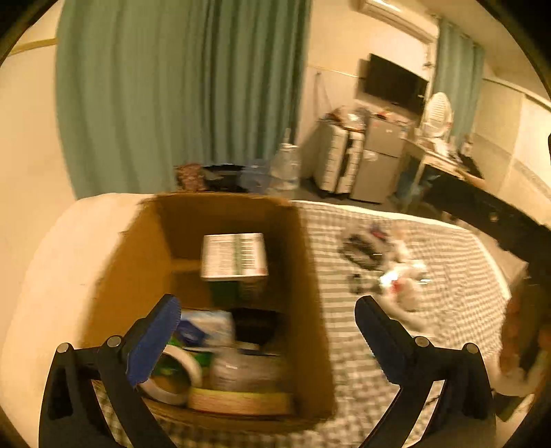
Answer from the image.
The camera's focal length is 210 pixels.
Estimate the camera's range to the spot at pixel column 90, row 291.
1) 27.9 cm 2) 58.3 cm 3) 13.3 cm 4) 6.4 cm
1

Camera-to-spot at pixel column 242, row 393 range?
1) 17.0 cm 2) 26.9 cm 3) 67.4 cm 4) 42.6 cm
1

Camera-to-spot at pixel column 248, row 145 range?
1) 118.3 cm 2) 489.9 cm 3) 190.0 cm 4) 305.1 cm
3

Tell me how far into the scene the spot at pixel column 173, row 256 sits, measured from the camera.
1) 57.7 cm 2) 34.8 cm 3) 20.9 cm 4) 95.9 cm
2

